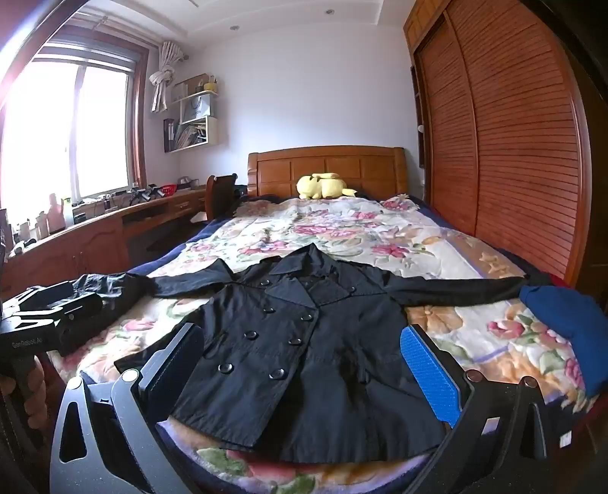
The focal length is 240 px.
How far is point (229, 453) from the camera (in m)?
0.19
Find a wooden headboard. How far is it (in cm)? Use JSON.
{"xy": [372, 170], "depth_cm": 183.4}
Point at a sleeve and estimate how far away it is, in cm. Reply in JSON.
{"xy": [412, 292], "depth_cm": 51.0}
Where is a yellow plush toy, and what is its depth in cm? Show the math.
Position in the image: (328, 186)
Edges: (296, 187), (345, 184)
Span in the image = sqrt((345 - 296)^2 + (187 - 184)^2) = 49 px
Physical span: about 37.3 cm
Distance from the camera = focal length * physical span / span in the image = 240 * 37.3 / 49 = 182.7 cm
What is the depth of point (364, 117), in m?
1.74
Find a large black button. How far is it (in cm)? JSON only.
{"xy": [277, 374], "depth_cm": 31.5}
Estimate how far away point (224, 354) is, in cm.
36.5
